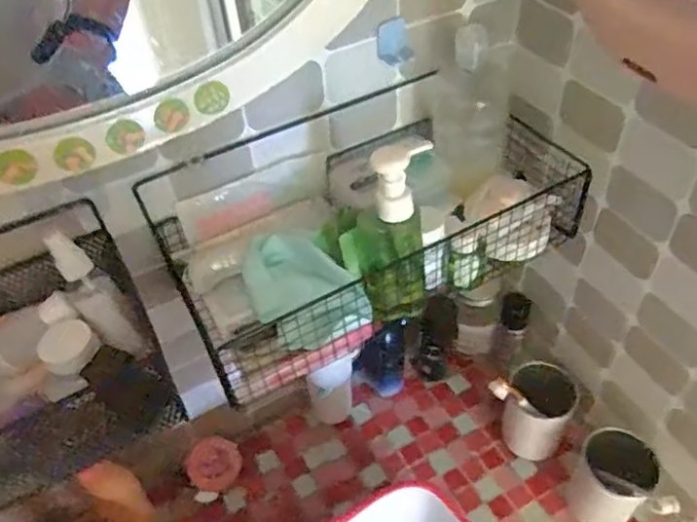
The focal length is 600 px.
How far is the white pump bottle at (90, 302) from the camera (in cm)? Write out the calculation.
Edge pixels: (46, 235), (143, 356)
Physical size ≈ 12.2 cm
Size in pixels = √((143 − 46)² + (356 − 235)²) = 155 px
Distance = focal length × physical size / size in pixels = 600 × 12.2 / 155 = 47.2 cm
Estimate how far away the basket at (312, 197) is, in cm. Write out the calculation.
Edge pixels: (208, 355), (589, 164)
Physical size ≈ 37.3 cm
Size in pixels = √((589 − 208)² + (355 − 164)²) = 426 px
Distance = focal length × physical size / size in pixels = 600 × 37.3 / 426 = 52.5 cm
